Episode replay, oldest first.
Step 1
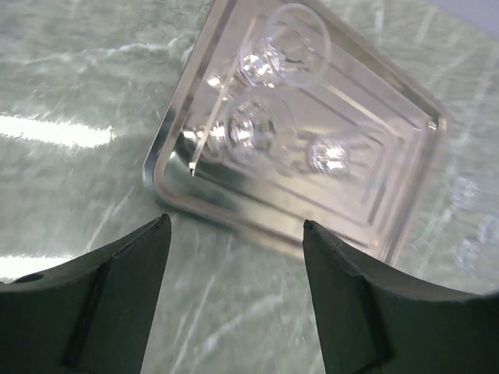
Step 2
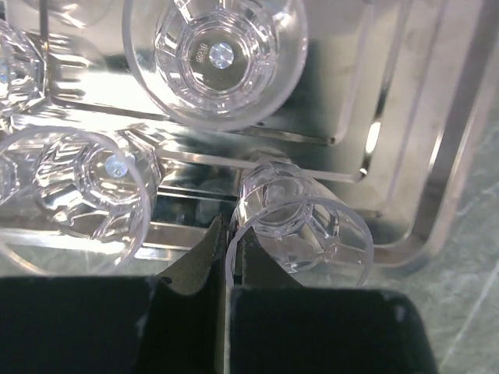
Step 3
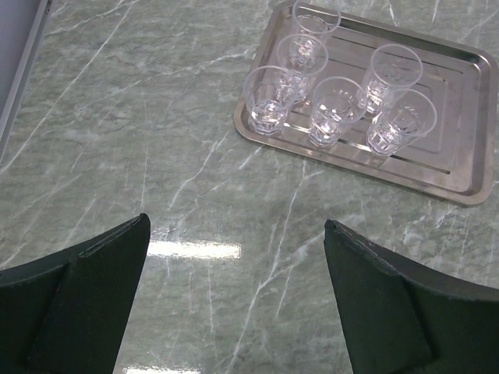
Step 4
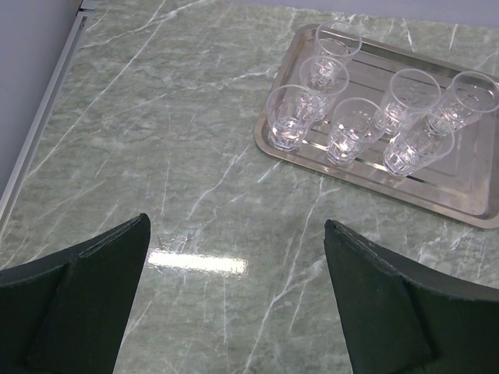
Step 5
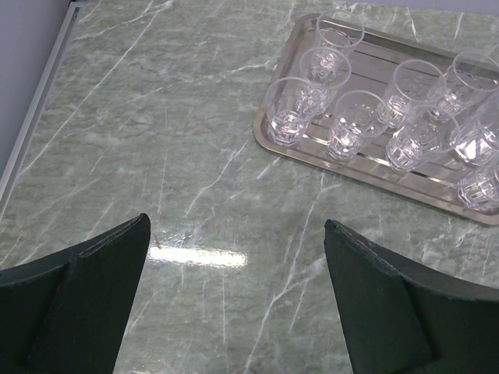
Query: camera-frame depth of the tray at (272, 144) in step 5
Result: 0.408 meters
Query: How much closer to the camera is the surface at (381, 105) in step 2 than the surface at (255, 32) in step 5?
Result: 0.293 meters
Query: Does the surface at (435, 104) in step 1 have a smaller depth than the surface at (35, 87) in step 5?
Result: Yep
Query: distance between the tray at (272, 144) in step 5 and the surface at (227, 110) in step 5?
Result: 0.084 meters
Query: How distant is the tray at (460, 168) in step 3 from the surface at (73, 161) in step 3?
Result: 0.513 meters
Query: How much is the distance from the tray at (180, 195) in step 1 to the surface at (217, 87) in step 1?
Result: 0.112 meters
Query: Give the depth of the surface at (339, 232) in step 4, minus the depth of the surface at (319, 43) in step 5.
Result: -0.323 meters
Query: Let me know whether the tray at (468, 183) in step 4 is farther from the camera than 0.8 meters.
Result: Nope
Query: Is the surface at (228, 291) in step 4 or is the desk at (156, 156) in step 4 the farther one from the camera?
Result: The desk at (156, 156) in step 4
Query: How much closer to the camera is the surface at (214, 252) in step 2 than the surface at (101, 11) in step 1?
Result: 0.154 meters
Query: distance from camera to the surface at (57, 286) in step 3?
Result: 0.080 meters
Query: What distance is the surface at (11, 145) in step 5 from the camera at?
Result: 0.427 meters
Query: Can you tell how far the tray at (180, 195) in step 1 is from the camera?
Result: 0.294 meters
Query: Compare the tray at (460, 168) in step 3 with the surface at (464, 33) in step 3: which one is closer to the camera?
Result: The tray at (460, 168) in step 3
